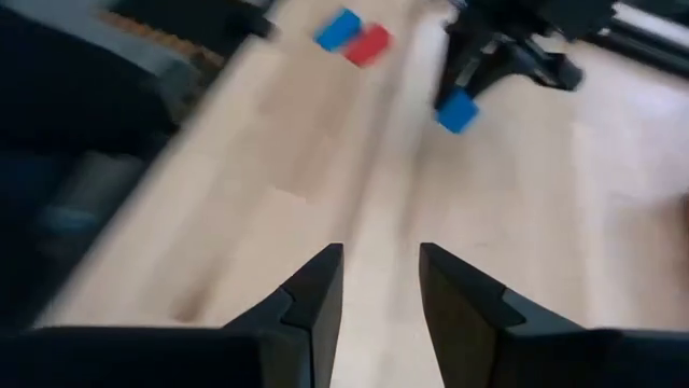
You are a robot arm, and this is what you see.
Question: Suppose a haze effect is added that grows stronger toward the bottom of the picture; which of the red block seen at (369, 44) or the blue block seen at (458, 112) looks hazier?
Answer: The blue block.

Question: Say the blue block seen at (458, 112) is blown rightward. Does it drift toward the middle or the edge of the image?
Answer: The edge.

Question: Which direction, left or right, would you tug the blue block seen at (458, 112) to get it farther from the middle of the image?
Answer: Right.

